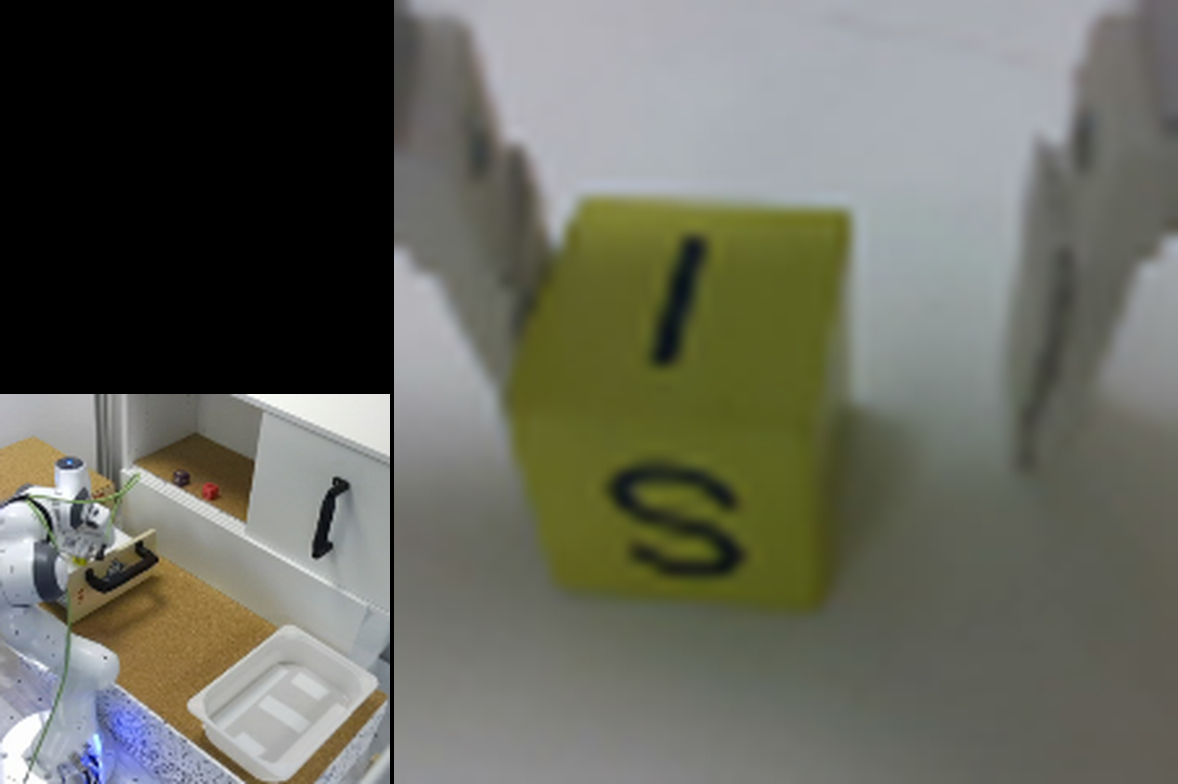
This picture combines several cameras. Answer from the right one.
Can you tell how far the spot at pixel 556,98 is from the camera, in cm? 23.5
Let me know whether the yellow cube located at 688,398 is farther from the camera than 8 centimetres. Yes.
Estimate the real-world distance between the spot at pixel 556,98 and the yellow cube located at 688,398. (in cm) 10.7
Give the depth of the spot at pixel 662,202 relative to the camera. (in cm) 16.7
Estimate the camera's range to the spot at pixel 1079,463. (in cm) 18.3
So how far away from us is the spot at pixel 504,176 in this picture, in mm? 154
